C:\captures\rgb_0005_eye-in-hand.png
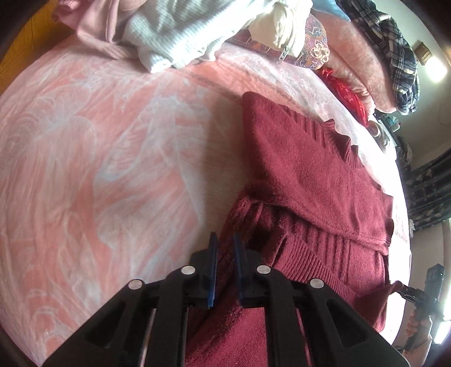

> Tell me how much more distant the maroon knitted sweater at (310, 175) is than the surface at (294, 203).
Looks like 5.8 cm.
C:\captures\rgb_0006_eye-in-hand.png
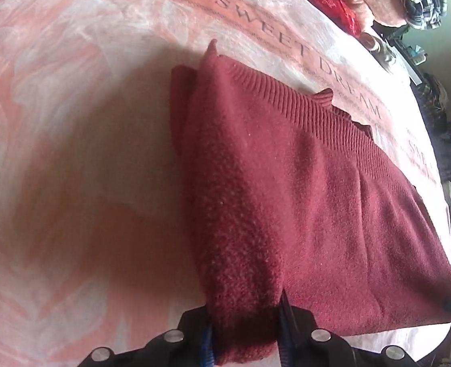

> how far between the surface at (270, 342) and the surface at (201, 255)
Roughly 5.2 cm in a straight line.
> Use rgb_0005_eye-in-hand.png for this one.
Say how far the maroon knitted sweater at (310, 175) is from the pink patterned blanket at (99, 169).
The distance is about 25.8 cm.
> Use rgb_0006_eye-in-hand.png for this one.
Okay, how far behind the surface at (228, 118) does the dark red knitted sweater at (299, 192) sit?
Around 2.6 cm deeper.
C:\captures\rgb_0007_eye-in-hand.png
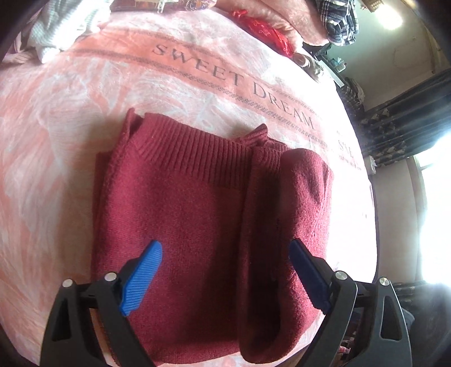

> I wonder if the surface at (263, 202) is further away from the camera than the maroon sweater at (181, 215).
Yes.
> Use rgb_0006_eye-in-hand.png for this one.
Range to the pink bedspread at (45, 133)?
That's 16.4 cm.
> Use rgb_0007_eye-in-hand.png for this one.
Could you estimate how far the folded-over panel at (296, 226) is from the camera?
The folded-over panel at (296, 226) sits about 15.4 cm away.
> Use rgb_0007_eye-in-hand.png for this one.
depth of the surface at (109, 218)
The camera is 11.5 cm from the surface at (109, 218).
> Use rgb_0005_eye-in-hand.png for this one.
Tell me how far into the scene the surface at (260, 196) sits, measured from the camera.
Maybe 16.3 cm.
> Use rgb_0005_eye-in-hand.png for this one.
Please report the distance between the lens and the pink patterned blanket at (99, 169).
14.7 cm.
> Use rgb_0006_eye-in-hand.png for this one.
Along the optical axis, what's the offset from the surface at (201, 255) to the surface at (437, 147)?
The surface at (437, 147) is farther by 175.5 cm.
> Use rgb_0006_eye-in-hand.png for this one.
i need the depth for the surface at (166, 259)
17.9 cm.
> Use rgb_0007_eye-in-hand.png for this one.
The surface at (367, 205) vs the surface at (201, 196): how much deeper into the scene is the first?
About 34.2 cm further away.
